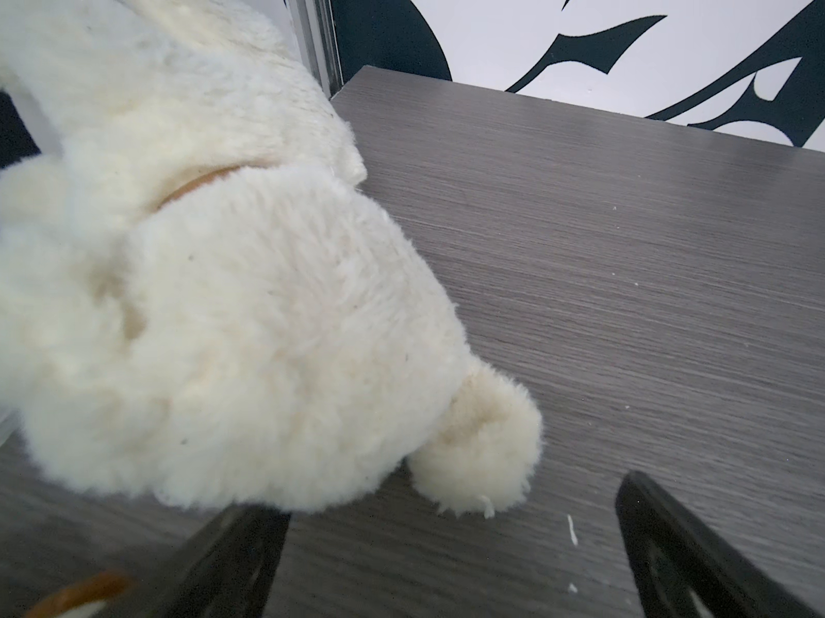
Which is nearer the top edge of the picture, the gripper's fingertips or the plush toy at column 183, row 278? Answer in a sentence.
The plush toy at column 183, row 278 is nearer the top of the picture than the gripper's fingertips.
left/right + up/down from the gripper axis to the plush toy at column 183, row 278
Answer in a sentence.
Pointing the fingers straight at the plush toy at column 183, row 278 calls for a shift of 6.1 cm to the left and 5.5 cm up.
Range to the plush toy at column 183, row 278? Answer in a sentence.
The plush toy at column 183, row 278 lies at roughly 8.1 cm from the camera.
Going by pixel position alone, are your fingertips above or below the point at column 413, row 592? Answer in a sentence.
In the photo, the fingertips are above the point at column 413, row 592.
